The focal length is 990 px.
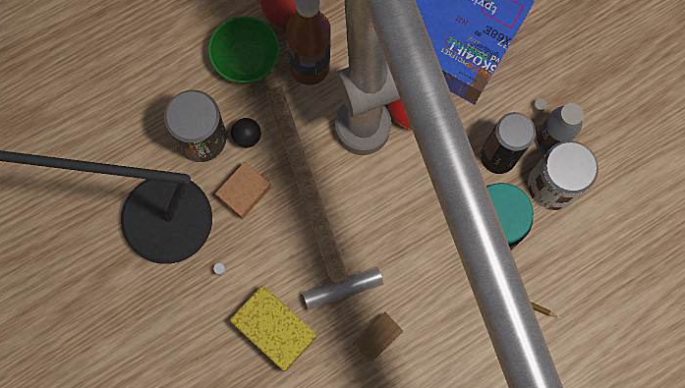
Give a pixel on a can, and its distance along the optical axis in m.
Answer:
(507,142), 1.290 m

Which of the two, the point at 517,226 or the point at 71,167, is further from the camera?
the point at 517,226

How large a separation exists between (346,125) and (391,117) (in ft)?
0.259

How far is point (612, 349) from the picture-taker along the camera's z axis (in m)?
1.367

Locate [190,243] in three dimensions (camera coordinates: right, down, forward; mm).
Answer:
(-211, 68, 1368)

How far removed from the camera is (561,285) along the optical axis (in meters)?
1.385

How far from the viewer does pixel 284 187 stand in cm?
140.8

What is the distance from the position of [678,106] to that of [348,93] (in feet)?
1.783

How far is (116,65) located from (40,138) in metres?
0.151

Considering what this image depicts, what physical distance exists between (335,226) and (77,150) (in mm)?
386

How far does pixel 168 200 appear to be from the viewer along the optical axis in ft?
4.530

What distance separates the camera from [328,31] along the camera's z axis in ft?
4.292

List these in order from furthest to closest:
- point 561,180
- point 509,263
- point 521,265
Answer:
1. point 521,265
2. point 561,180
3. point 509,263

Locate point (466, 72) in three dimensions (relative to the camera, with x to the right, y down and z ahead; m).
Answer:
(0.175, -0.172, 1.388)

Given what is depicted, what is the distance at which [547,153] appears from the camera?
4.317ft

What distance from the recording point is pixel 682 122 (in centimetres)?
144.3

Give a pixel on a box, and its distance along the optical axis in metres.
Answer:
[465, 18], 1.406 metres

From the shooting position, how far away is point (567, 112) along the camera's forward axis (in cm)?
130.8

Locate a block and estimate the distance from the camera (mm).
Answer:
(377,337), 1335 mm

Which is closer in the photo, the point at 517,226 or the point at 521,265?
the point at 517,226
